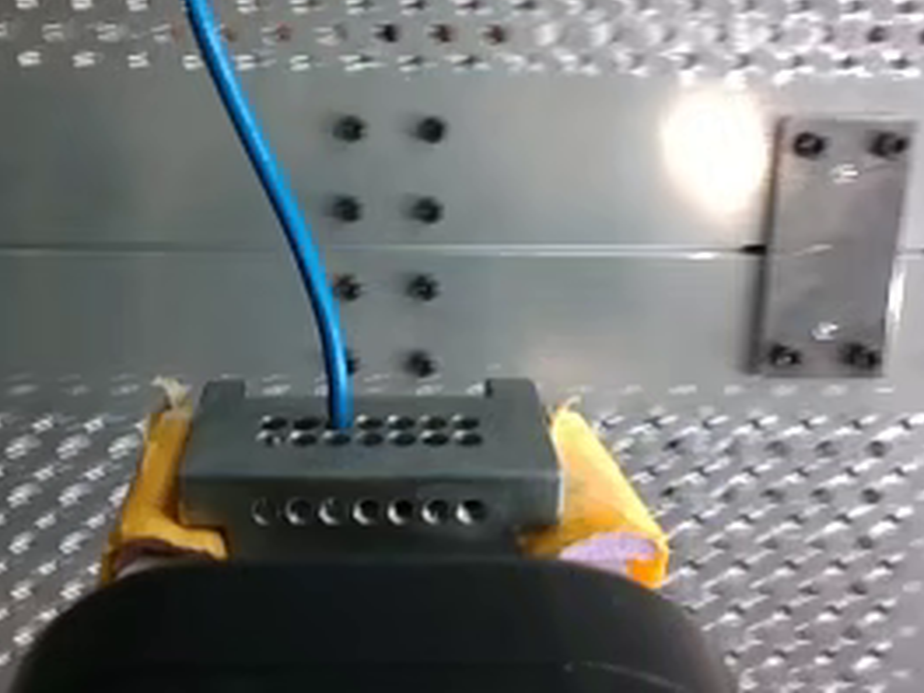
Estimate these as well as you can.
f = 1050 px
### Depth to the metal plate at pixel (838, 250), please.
0.40 m.

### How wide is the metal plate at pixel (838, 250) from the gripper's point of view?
0.05 m.

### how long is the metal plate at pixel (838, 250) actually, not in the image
0.10 m.

